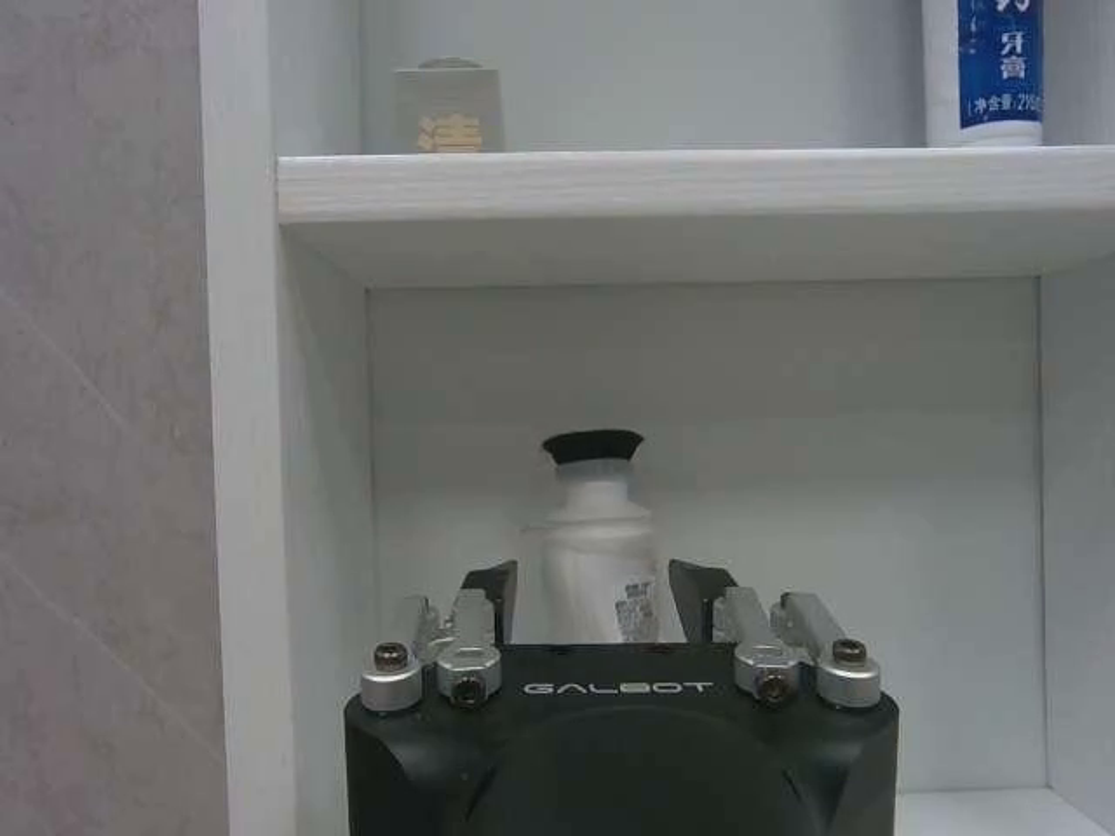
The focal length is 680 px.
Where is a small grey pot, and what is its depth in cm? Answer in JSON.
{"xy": [450, 107], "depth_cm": 20.8}
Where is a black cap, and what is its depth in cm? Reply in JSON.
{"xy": [593, 446], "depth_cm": 21.7}
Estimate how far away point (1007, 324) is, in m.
0.27
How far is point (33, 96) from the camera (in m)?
0.27
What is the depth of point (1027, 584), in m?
0.26
